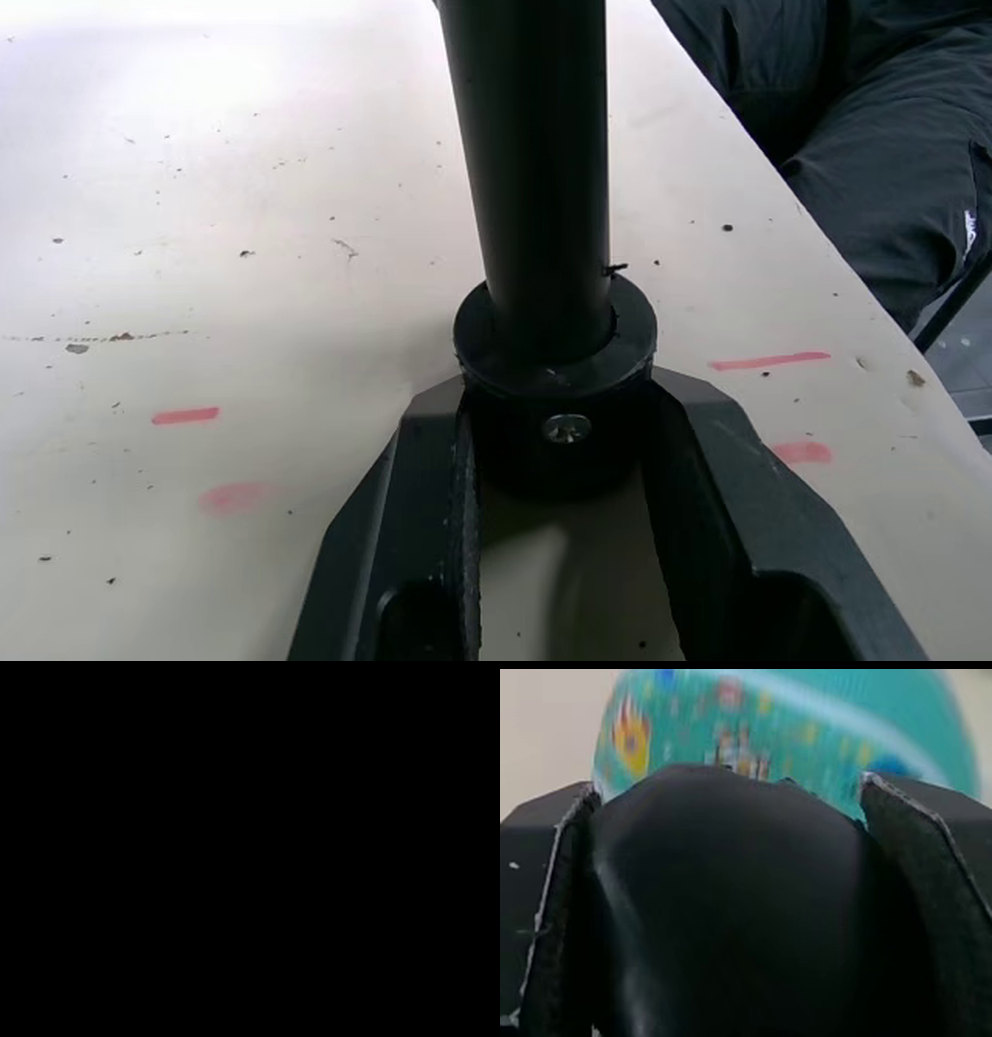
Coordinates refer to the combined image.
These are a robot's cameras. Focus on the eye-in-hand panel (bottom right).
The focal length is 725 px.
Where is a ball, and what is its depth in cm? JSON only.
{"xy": [789, 697], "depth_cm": 27.5}
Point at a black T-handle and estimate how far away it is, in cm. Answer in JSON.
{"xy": [743, 964], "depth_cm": 6.6}
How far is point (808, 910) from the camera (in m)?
0.070
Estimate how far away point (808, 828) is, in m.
0.079
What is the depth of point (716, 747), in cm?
28.2
